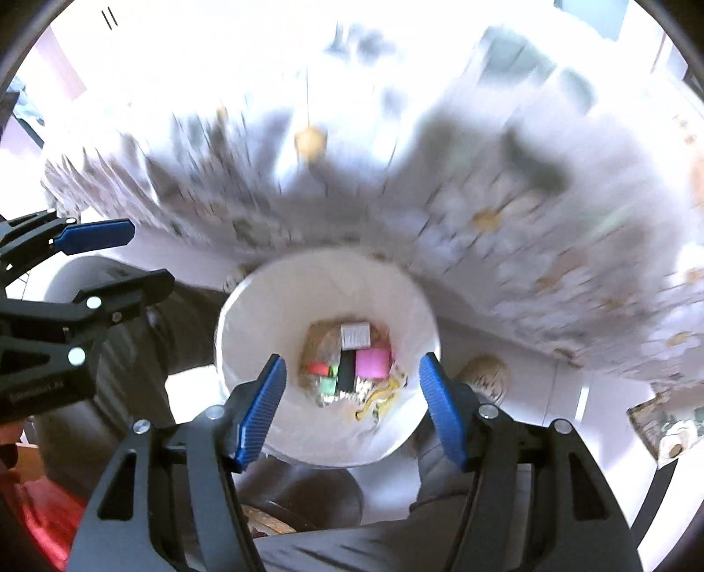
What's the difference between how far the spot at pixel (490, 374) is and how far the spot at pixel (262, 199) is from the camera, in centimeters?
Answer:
Approximately 30.0 cm.
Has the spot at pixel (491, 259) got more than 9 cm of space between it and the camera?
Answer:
Yes.
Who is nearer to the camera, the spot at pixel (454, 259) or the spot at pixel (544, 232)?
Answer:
The spot at pixel (544, 232).
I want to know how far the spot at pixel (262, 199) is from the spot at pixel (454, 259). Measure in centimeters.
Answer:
Approximately 12.5 cm.
